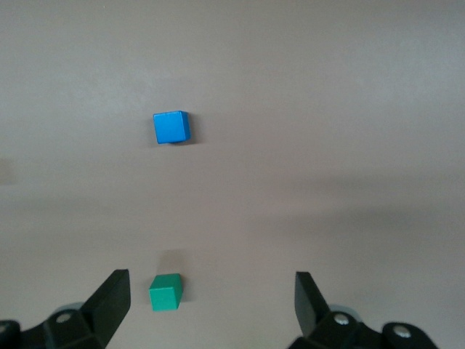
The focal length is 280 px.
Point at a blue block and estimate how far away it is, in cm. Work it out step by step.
Position in the image: (171, 123)
Edges: (170, 112), (174, 141)
Apparent size = sqrt((174 - 170)^2 + (141 - 112)^2) = 29 px
Real size ≈ 4.9 cm
Distance = focal length * real size / apparent size = 280 * 4.9 / 29 = 47.3 cm
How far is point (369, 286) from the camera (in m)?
0.57
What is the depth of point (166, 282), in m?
0.55
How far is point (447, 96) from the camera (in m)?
0.50
